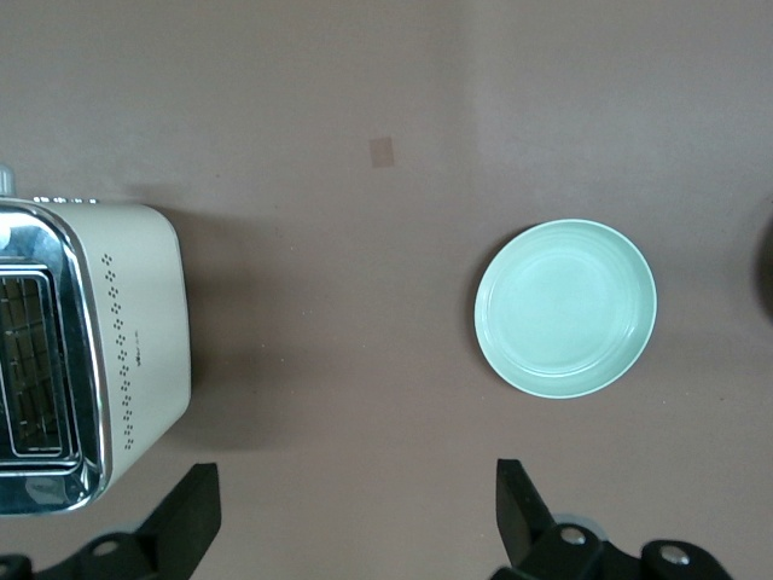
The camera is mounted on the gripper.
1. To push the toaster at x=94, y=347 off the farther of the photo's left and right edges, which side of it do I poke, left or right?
left
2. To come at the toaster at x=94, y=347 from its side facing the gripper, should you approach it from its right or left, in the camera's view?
right
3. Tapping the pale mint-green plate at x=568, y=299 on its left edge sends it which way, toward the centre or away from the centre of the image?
away from the centre
